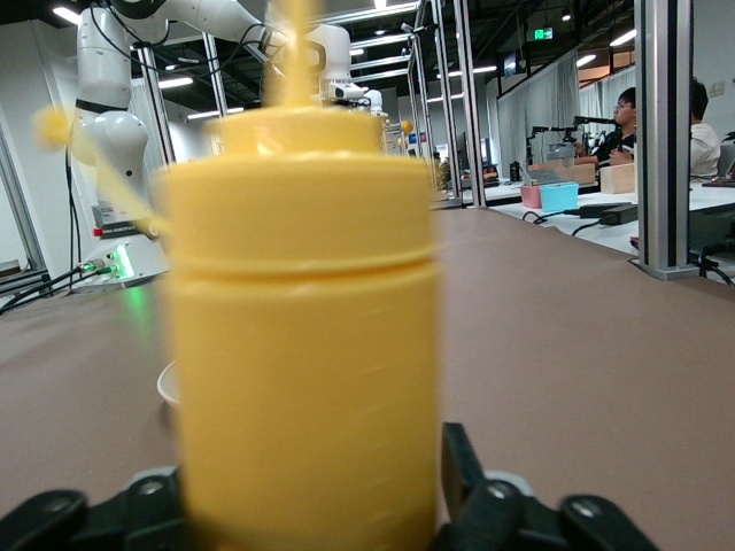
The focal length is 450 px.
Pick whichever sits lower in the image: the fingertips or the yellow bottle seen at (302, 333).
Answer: The fingertips are lower in the image.
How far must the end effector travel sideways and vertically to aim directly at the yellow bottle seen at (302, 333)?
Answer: 0.3 centimetres to the left and 5.8 centimetres up, then it's aligned.
